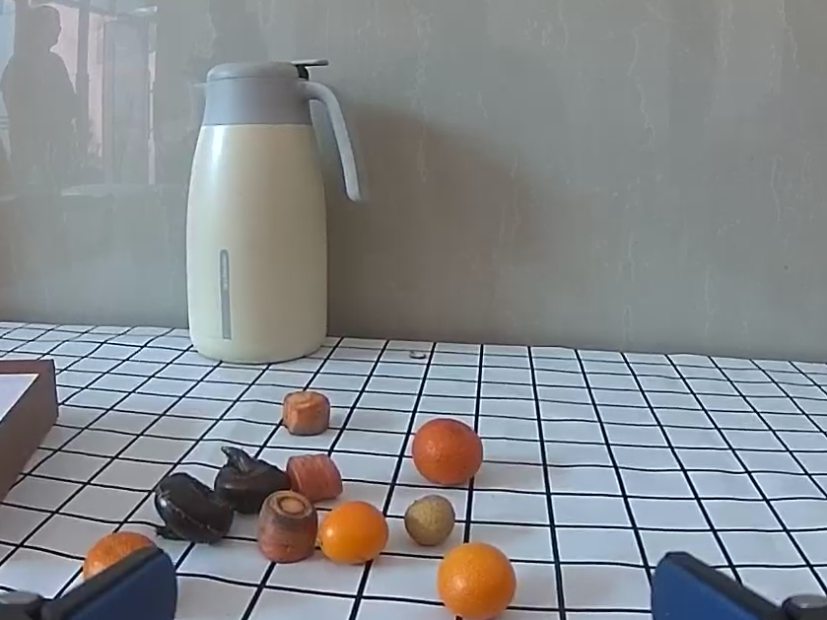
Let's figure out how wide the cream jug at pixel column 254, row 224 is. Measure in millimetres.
Somewhere near 130 mm.
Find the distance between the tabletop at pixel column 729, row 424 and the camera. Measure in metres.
That's 0.55 m.
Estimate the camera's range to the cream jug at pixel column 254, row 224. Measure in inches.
Around 25 in.
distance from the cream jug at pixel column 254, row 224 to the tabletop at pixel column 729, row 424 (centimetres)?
It's about 44 cm.
